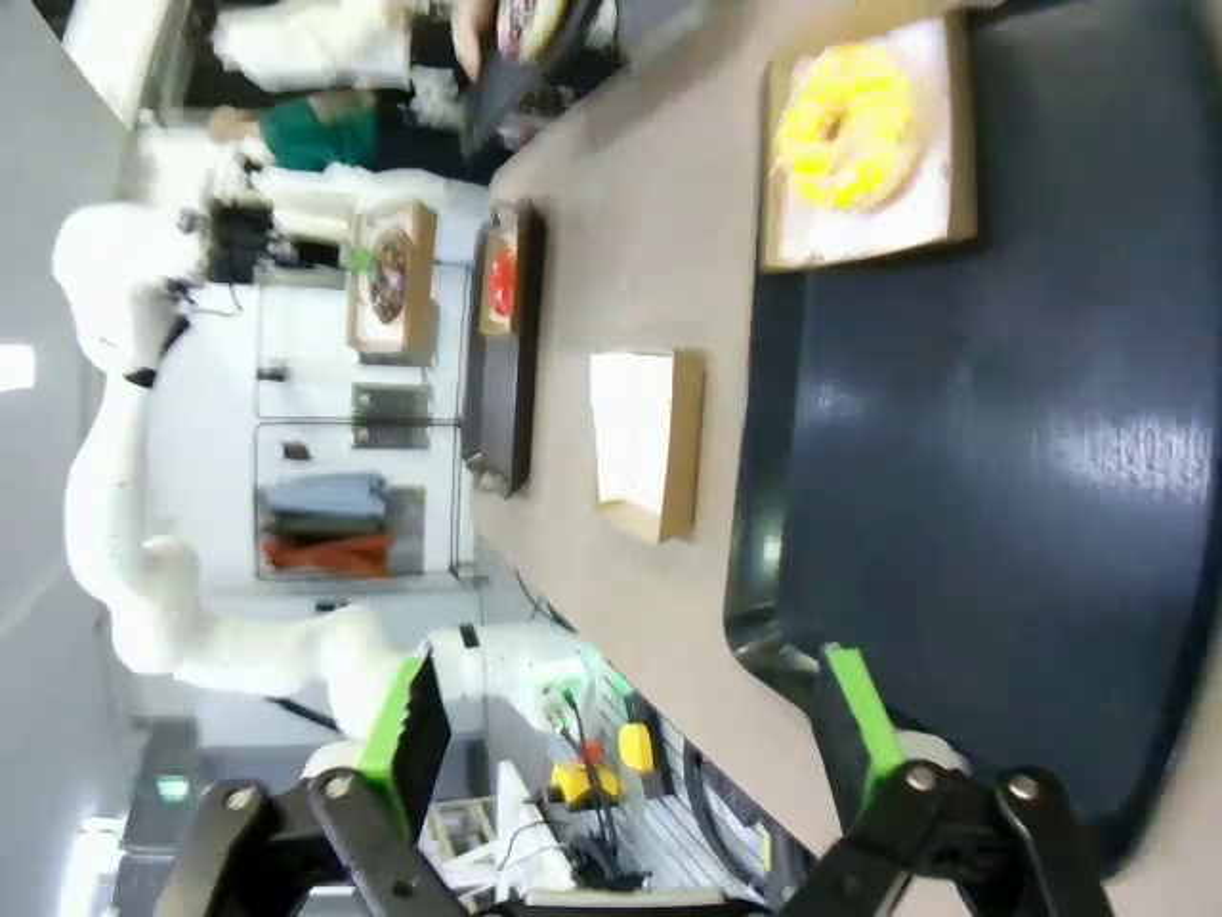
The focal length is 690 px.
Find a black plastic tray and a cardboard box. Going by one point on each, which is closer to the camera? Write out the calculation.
Black plastic tray: pixel (978, 472), depth ≈ 28.1 cm
Cardboard box: pixel (646, 405), depth ≈ 54.6 cm
Depths: 28.1 < 54.6
Answer: black plastic tray
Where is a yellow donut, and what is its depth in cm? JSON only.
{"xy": [846, 144], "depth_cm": 30.2}
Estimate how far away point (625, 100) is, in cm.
61.1
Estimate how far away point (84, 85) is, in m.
2.224
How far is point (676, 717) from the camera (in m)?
0.523
